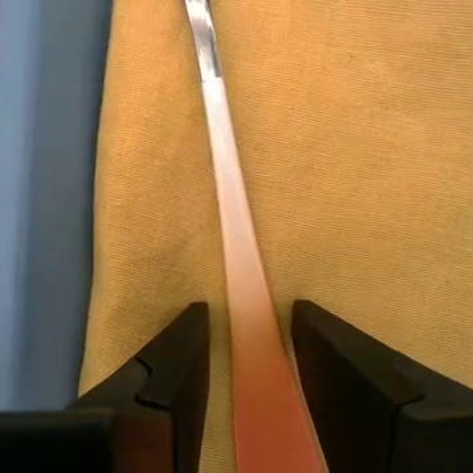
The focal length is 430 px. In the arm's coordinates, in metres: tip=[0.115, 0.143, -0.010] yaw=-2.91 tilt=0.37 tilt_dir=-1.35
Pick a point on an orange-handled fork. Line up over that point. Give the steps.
Orange-handled fork: at (237, 277)
Where the gripper would land: (246, 315)
Gap right in the picture: about -0.003 m
Gap up in the picture: about 0.010 m
Picture right, in the arm's axes = (cos(yaw), sin(yaw)) = (cos(-2.91), sin(-2.91)) = (-0.973, -0.230)
Picture up, in the arm's axes = (-sin(yaw), cos(yaw)) = (0.230, -0.973)
Move = gap right * picture right + gap up * picture up = -0.003 * (-0.973, -0.230) + 0.010 * (0.230, -0.973) = (0.005, -0.009) m
Goal = tip + move = (0.115, 0.143) + (0.005, -0.009) = (0.120, 0.134) m
Distance to move = sqrt(0.005^2 + (-0.009)^2) = 0.010 m
Lined up before moving (within 0.02 m)? 0.010 < 0.02, so yes
